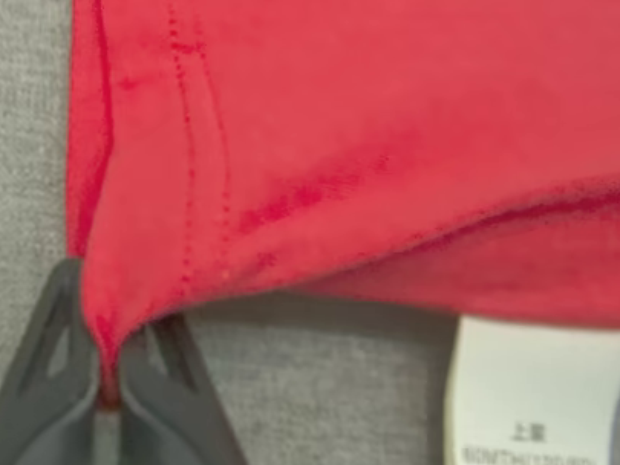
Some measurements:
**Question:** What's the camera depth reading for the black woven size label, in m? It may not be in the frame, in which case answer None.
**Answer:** None

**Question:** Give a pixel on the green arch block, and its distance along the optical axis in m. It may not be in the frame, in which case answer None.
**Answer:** None

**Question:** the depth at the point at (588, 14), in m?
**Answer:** Its depth is about 0.171 meters.

